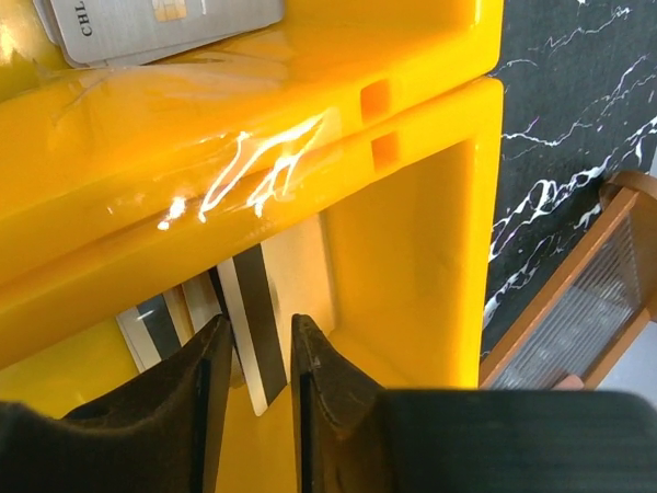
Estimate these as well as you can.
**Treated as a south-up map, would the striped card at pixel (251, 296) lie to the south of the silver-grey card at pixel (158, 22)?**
No

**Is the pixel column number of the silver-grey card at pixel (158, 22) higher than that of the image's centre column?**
No

